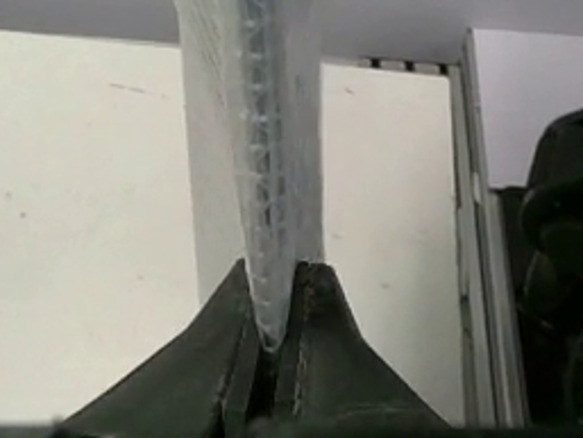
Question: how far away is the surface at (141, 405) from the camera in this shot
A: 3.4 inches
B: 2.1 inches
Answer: A

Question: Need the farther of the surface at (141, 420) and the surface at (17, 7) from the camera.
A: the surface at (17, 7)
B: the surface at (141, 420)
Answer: A

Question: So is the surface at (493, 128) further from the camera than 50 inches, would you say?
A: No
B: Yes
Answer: A

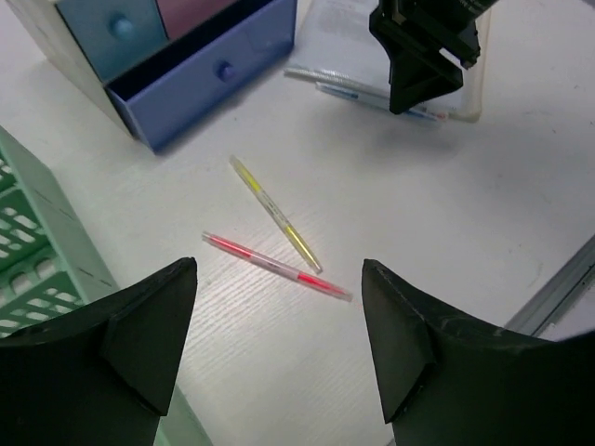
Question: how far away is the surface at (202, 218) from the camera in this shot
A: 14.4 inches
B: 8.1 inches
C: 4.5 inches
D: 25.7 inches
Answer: A

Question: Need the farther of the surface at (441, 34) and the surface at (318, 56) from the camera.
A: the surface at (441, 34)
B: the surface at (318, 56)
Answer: B

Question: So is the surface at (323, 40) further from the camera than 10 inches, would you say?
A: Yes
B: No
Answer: A

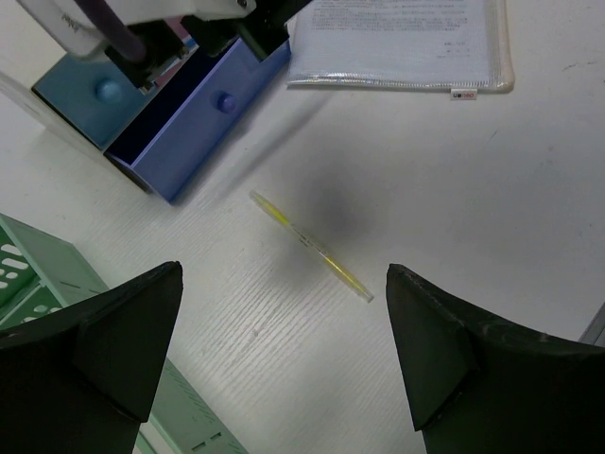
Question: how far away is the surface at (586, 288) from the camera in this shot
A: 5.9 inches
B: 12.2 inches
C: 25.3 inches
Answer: B

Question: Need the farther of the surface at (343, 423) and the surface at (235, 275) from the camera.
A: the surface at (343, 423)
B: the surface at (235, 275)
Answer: B

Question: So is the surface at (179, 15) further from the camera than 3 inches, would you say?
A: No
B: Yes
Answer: B

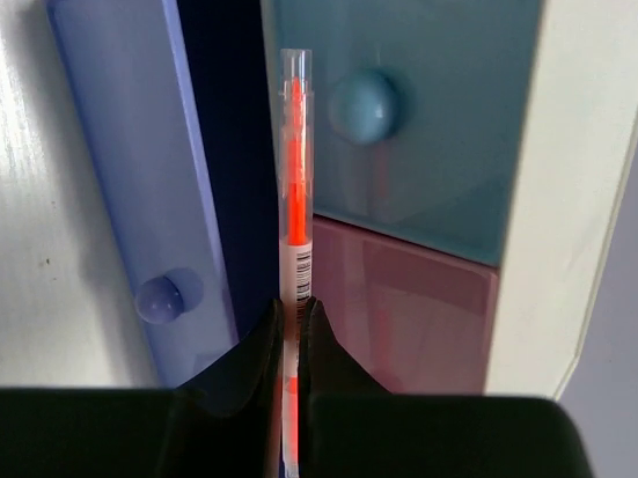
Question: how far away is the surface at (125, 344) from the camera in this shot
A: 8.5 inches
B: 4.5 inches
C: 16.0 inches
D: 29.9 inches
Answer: A

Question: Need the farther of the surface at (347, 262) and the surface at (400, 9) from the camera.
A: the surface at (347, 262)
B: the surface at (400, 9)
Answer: A

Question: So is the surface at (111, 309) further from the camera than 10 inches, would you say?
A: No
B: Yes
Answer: A

